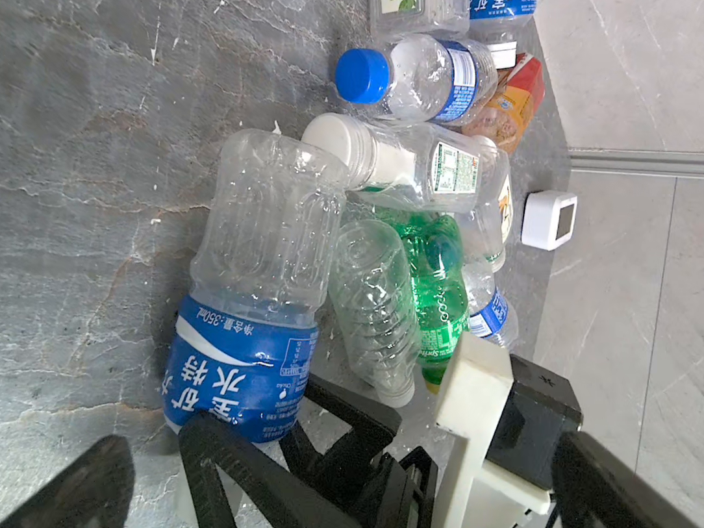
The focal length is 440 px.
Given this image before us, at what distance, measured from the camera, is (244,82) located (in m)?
0.219

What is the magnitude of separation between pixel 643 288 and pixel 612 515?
903 millimetres

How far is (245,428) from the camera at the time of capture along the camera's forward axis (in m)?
0.188

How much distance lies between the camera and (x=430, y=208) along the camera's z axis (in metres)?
0.300

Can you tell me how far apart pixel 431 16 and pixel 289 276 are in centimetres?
18.4

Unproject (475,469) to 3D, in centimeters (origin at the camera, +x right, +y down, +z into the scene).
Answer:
(4.3, 6.6, 16.1)

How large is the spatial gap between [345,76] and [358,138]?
47mm

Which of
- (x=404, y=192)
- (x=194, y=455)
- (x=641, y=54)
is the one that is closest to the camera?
(x=194, y=455)

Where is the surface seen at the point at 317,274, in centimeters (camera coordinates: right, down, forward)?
(-1.6, 0.3, 20.1)

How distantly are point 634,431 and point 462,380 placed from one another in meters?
0.809

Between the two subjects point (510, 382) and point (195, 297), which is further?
point (195, 297)

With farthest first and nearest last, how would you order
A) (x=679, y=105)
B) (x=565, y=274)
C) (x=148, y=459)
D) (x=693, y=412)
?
1. (x=565, y=274)
2. (x=693, y=412)
3. (x=679, y=105)
4. (x=148, y=459)

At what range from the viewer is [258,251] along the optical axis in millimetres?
182

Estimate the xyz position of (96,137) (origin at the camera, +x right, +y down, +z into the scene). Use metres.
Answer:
(-0.103, -0.048, 0.169)

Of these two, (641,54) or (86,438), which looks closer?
(86,438)

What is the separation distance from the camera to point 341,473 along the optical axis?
228 mm

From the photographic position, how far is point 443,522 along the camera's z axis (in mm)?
169

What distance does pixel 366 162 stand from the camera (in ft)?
0.779

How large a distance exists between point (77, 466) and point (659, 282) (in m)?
0.964

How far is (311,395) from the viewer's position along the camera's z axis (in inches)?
8.97

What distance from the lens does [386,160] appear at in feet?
0.834

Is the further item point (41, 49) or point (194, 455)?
point (194, 455)

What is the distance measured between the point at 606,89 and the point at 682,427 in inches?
21.15
